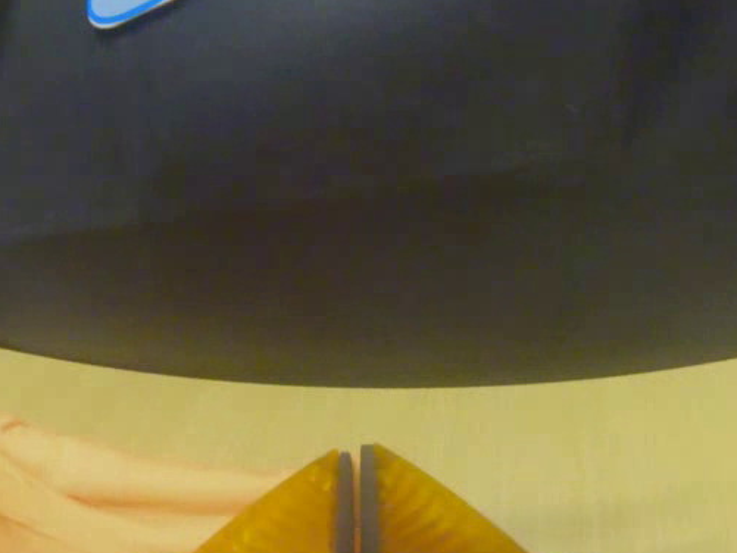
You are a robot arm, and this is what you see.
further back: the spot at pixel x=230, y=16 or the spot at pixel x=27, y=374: The spot at pixel x=27, y=374.
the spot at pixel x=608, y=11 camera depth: 20 centimetres.
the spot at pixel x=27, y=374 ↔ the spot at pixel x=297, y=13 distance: 51 centimetres.
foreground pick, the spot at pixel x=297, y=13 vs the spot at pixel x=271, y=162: The spot at pixel x=297, y=13.
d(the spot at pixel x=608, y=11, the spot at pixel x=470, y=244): 18 centimetres.
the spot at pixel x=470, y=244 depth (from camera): 29 centimetres.
